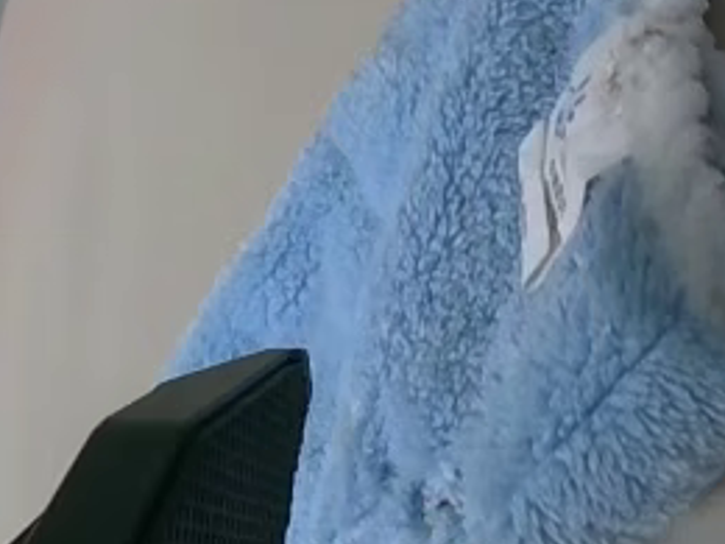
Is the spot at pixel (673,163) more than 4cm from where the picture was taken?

Yes.

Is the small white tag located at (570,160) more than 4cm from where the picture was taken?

Yes.

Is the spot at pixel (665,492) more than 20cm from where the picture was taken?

No.

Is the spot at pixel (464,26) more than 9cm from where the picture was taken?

Yes.

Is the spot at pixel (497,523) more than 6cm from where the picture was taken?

Yes.

